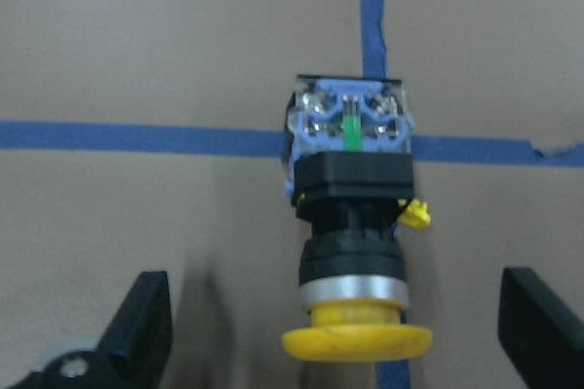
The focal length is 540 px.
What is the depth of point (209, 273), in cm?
16.4
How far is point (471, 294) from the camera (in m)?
0.17
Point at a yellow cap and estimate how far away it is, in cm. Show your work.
Position in the image: (353, 329)
Opposite edges: (293, 330), (429, 330)
Size in pixels = 429 - 293 = 136 px
Real size ≈ 3.3 cm
Distance from the camera = focal length * real size / size in pixels = 540 * 3.3 / 136 = 13.1 cm
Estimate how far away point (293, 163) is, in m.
0.15
